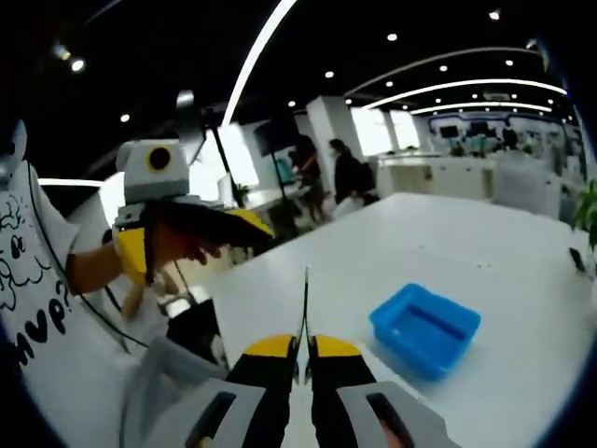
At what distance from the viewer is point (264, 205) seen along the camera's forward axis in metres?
2.180

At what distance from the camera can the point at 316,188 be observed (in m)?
2.449

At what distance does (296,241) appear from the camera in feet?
2.766

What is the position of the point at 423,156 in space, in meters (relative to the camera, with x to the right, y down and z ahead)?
(2.406, -1.620, 3.142)

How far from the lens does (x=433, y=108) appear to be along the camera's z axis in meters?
3.912

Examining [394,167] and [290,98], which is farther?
[290,98]

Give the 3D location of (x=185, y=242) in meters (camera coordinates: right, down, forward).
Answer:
(-0.123, 0.004, 0.184)

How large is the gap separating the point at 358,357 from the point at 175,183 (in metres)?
0.206

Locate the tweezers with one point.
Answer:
(305, 299)

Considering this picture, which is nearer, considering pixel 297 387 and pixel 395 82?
pixel 297 387

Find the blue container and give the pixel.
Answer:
(424,327)

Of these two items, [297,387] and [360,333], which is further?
[360,333]

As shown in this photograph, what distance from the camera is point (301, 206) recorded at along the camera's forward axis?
2.445 meters

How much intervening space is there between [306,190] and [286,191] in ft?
0.818

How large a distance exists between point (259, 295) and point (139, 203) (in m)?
0.447

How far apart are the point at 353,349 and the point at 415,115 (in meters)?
6.833

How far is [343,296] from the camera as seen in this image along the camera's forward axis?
446 millimetres

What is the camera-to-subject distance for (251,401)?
0.045 metres

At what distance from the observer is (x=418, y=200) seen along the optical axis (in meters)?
0.903
